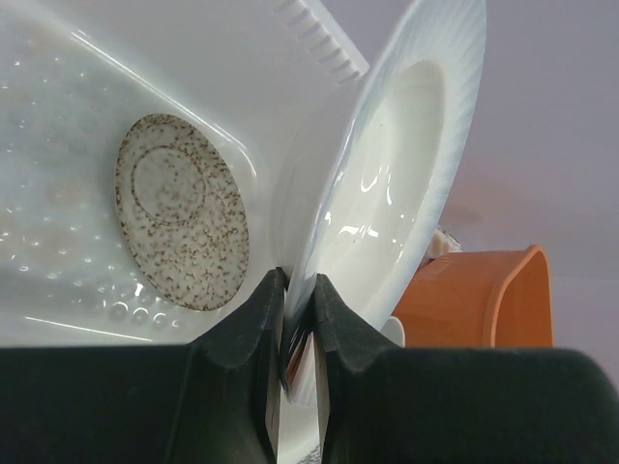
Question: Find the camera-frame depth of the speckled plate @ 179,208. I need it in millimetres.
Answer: 320 millimetres

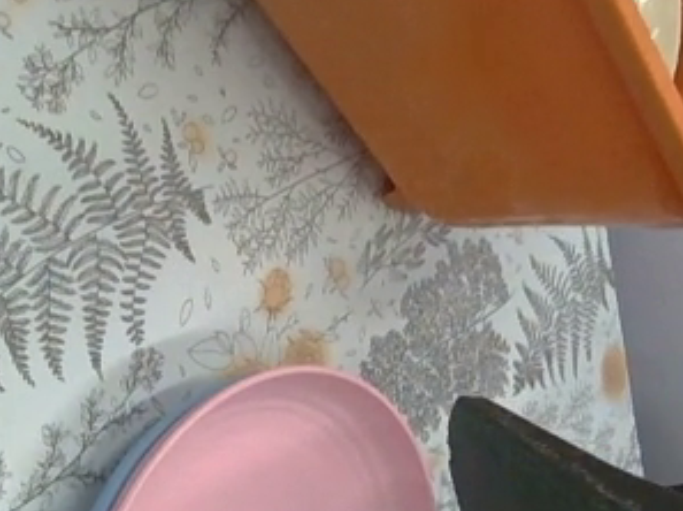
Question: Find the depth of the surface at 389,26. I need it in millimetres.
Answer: 361 millimetres

